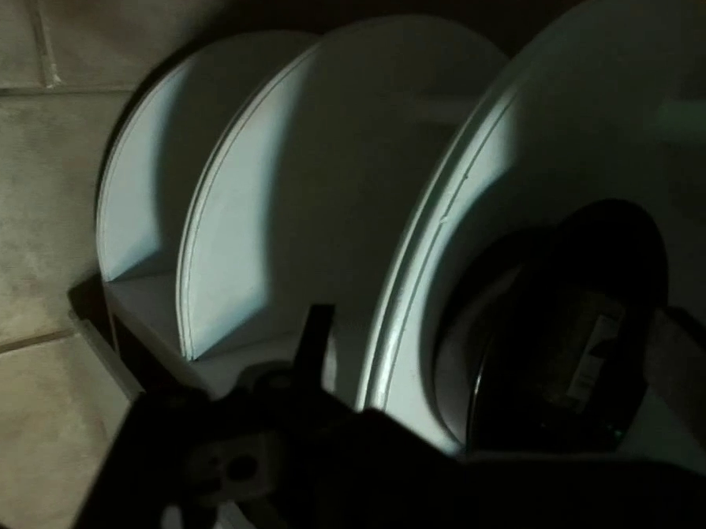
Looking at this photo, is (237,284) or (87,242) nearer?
(237,284)

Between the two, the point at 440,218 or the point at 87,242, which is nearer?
the point at 440,218

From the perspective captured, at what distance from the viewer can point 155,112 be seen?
714 millimetres

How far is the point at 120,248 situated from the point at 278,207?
297 millimetres

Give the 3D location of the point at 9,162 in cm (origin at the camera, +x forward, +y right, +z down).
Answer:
(70.3, -40.2, -12.1)

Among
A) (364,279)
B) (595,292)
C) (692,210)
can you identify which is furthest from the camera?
(364,279)

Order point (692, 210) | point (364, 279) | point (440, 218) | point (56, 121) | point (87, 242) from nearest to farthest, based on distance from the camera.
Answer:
point (440, 218) → point (692, 210) → point (364, 279) → point (56, 121) → point (87, 242)

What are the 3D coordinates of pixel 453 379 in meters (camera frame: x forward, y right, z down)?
(0.303, 0.053, 0.061)

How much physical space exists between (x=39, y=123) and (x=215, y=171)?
0.35 meters

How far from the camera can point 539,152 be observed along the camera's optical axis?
0.33 meters

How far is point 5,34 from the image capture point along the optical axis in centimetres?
67.0

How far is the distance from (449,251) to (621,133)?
0.555ft

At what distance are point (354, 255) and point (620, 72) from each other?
12.26 inches

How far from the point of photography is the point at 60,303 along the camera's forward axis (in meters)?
0.77

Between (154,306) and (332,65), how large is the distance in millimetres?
331

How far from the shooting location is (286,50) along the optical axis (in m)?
0.78

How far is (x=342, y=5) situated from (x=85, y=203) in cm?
48.4

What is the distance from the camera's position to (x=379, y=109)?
57.3 cm

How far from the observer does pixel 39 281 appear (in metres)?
0.75

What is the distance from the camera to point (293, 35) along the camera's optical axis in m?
0.79

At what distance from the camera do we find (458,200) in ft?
0.98

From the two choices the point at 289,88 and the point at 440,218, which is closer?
the point at 440,218

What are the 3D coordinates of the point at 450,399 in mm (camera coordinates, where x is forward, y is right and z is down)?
(308, 53, 72)
